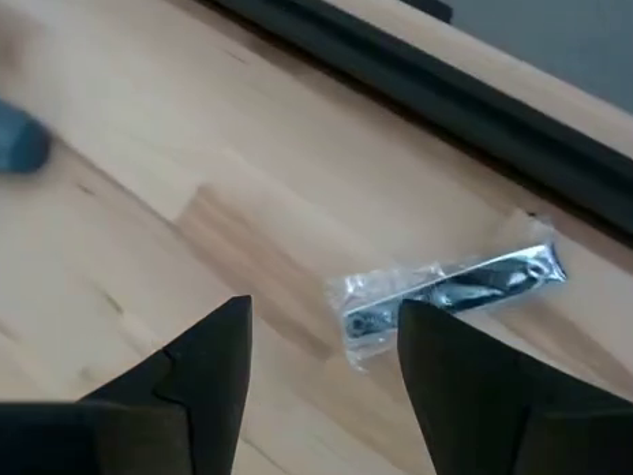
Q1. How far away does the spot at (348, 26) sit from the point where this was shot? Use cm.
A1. 18.4 cm

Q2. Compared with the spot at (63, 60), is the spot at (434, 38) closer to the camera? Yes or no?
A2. yes

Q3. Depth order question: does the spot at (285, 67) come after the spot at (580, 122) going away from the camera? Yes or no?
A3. yes

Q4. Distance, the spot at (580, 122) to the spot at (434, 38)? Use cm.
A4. 6.6 cm

